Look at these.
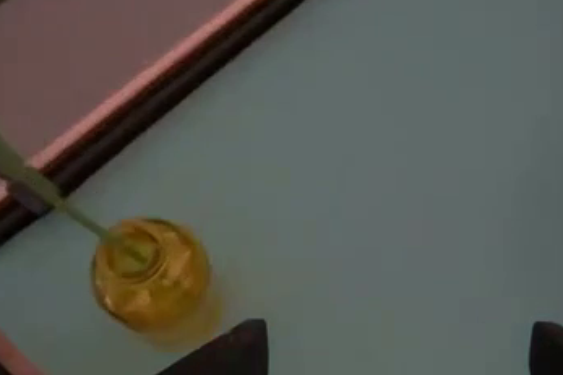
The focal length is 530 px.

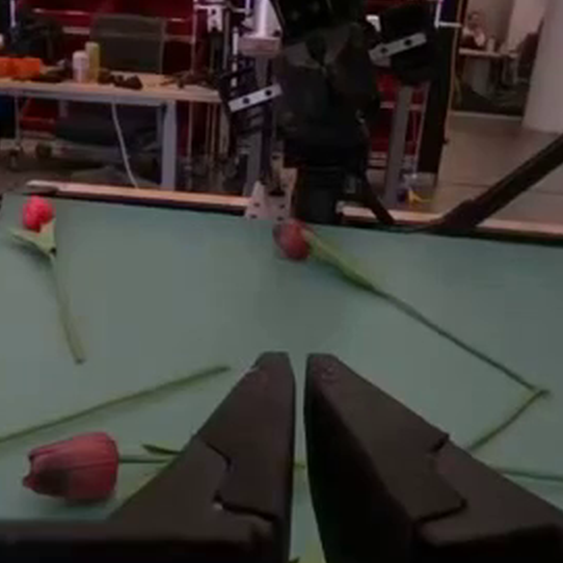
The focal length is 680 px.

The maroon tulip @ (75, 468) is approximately 43mm in width.
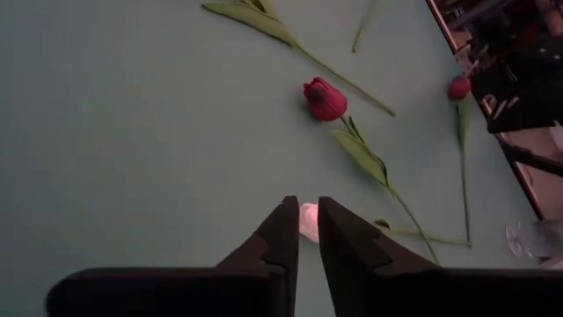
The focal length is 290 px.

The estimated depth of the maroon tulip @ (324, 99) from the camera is 268mm.
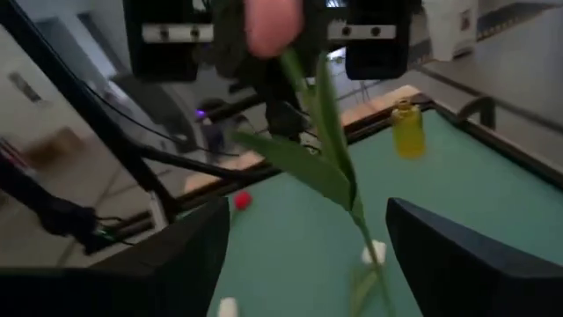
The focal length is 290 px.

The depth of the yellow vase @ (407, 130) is 586mm.
